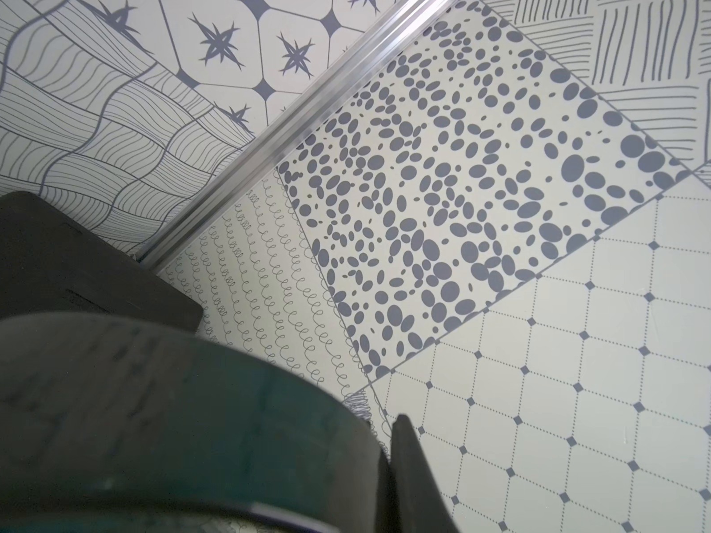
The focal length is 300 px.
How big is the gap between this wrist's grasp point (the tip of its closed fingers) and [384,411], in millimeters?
237

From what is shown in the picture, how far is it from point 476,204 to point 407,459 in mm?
279

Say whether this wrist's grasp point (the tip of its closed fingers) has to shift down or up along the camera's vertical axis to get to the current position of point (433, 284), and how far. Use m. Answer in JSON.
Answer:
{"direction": "up", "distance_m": 0.032}

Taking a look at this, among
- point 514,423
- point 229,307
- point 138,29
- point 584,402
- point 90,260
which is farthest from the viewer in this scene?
point 229,307

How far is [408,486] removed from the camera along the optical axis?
0.217ft

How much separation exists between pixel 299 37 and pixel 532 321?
0.392 meters

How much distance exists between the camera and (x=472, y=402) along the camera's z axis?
0.900 feet

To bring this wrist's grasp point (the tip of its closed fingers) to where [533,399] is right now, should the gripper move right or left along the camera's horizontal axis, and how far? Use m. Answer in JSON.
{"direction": "right", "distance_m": 0.148}

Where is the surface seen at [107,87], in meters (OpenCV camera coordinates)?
(-0.252, -0.171, 0.322)

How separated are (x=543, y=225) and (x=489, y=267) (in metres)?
0.061

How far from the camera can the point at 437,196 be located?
0.327 m

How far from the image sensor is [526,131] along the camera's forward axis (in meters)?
0.294

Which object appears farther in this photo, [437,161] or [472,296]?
[437,161]

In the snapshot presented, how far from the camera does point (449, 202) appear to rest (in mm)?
319

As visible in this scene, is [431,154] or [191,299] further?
[191,299]

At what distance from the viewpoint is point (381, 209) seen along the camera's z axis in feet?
1.174

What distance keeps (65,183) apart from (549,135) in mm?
549

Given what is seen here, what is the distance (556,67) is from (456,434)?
361 mm

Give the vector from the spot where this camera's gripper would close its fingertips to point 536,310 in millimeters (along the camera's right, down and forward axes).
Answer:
(158, -11, 165)

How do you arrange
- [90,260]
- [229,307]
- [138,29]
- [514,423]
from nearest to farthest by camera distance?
[514,423]
[138,29]
[90,260]
[229,307]

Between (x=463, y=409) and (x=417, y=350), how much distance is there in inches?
2.59

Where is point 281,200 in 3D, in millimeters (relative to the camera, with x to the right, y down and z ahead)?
(-105, -89, 439)

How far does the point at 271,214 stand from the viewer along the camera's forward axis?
1.454 feet

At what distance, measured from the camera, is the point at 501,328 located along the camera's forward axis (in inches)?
10.73

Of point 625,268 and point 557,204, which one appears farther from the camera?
point 557,204

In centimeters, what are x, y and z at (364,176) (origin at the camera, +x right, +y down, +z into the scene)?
(1.3, -10.8, 37.9)

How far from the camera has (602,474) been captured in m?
0.222
